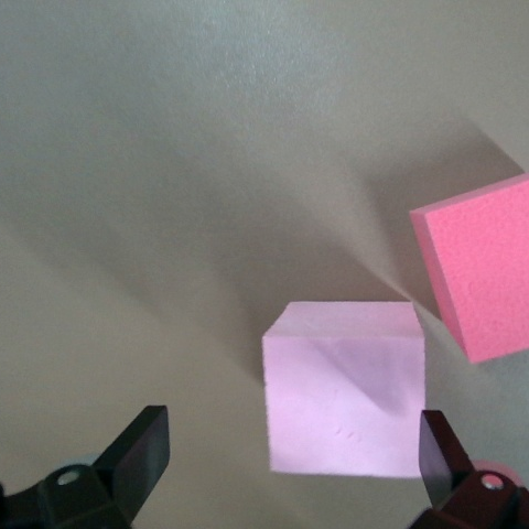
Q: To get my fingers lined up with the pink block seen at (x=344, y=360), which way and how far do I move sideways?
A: 0.7 inches to the right to line up with the pink block seen at (x=344, y=360).
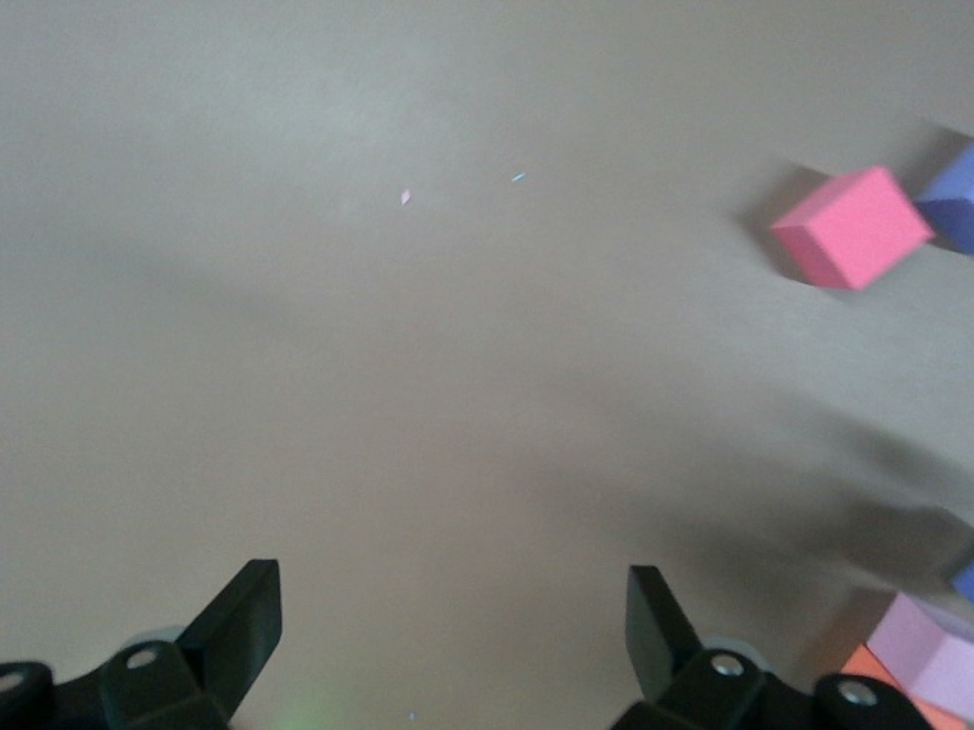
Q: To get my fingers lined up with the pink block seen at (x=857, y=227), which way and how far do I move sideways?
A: 10.1 inches to the right to line up with the pink block seen at (x=857, y=227).
